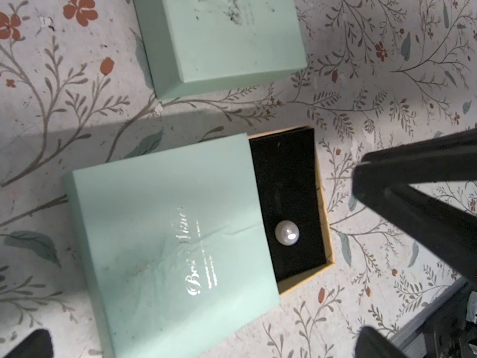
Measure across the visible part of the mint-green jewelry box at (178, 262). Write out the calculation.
Real size ≈ 9.2 cm
Opposite edges: (154, 152), (198, 354)
Size in pixels = sqrt((198 - 154)^2 + (354 - 152)^2) = 207 px
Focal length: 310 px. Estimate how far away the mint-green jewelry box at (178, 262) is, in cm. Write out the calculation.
Distance = focal length * real size / size in pixels = 310 * 9.2 / 207 = 13.8 cm
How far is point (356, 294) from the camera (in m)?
0.263
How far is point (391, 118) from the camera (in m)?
0.304
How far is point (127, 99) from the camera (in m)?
0.171
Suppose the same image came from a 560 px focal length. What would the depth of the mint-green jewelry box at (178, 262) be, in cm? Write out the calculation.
Distance = focal length * real size / size in pixels = 560 * 9.2 / 207 = 24.9 cm
